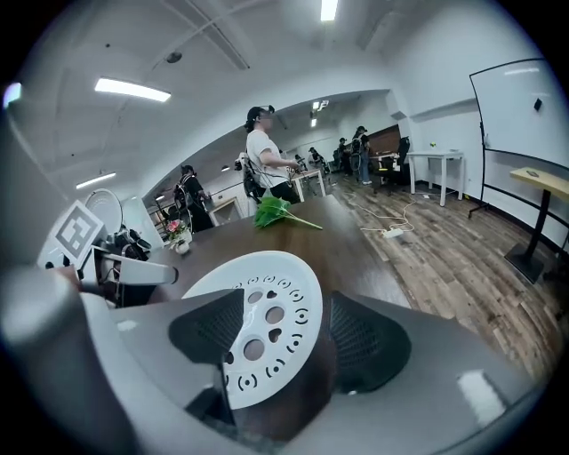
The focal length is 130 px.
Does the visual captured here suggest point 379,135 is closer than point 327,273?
No

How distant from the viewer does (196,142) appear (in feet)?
8.318

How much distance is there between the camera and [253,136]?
3.334 feet

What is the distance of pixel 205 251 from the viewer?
0.451m

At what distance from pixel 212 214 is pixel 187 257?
6.609 feet

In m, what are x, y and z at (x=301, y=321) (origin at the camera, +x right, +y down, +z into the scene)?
(0.016, 0.107, 0.132)

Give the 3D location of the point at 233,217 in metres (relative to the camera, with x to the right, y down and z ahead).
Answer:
(-1.330, -0.214, 3.187)

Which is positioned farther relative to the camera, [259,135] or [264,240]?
[259,135]

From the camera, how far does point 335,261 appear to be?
8.54 inches

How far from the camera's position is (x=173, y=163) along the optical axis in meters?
2.828

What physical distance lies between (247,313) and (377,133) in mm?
4691

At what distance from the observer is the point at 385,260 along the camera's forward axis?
39.88 inches

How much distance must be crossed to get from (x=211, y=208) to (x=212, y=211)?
0.203 meters

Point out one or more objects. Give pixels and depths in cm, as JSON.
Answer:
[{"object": "steamer tray", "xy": [262, 324], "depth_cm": 14.7}]

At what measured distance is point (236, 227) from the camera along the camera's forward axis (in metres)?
0.589

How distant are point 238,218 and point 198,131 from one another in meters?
2.338

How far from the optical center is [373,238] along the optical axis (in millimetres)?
1324

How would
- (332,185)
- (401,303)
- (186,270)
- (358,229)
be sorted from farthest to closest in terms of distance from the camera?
(332,185) > (186,270) > (358,229) > (401,303)
